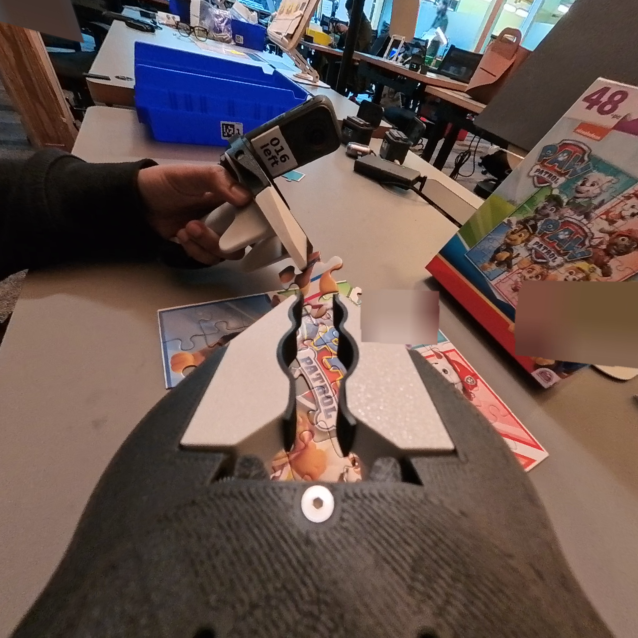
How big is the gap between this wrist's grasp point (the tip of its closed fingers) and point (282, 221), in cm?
6.2

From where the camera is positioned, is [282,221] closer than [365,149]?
Yes

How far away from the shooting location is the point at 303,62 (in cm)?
105.2

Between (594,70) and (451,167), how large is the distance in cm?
320.7

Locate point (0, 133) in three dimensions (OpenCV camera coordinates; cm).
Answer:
(-198.2, -115.1, 166.4)

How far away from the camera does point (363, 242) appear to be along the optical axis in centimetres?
38.7

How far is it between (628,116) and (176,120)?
580mm

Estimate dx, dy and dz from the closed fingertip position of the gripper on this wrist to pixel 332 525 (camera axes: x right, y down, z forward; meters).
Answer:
(0.002, 0.051, -0.106)

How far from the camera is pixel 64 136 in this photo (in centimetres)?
137.7

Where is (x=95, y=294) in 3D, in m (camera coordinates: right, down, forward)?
(-0.197, -0.021, 0.236)

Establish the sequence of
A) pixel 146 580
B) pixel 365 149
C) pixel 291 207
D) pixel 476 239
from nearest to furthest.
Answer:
pixel 146 580, pixel 476 239, pixel 291 207, pixel 365 149

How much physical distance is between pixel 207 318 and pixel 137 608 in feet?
0.726

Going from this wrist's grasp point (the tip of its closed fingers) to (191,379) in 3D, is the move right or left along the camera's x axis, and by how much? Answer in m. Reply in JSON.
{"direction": "left", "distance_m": 0.039}

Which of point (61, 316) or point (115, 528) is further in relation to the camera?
point (61, 316)

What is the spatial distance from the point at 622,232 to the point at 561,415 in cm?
16.3

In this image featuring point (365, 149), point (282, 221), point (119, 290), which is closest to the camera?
point (282, 221)

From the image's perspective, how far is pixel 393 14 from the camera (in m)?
2.092

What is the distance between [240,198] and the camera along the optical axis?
20.6cm

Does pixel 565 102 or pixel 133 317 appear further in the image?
pixel 565 102

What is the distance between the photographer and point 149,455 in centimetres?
6.1

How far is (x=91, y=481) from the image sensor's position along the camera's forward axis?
5.97 inches

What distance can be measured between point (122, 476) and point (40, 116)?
2.065 m

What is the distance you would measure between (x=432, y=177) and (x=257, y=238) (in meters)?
0.623

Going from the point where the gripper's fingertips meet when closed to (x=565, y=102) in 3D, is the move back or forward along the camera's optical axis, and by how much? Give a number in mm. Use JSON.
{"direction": "forward", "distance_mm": 147}

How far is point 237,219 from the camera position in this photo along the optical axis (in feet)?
0.680

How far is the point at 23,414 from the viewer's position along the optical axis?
6.56 inches

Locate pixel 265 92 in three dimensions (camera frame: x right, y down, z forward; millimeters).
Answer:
(-95, -399, 472)
